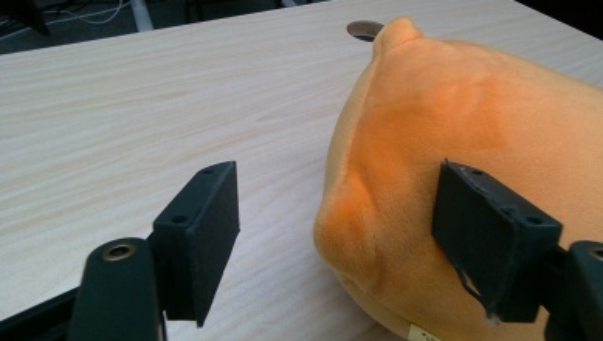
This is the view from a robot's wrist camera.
Query: Which sits closer to the camera, the plush flank at (476, 129) or the surface at (175, 2), in this frame?
Result: plush flank at (476, 129)
Query: Taking the surface at (565, 329) as the closer one, how much farther is the surface at (355, 313) in inches? Digits only.
Result: 3.9
Query: Does the surface at (250, 36) sit beyond the 10 in mark from the camera?
Result: Yes.
Query: At what distance from the camera does the surface at (521, 307) appear in inches? Digits only.
Result: 2.8
Query: I want to know how far the surface at (250, 36) is from the plush flank at (476, 129). (Unit: inches) Digits only.
Result: 11.2
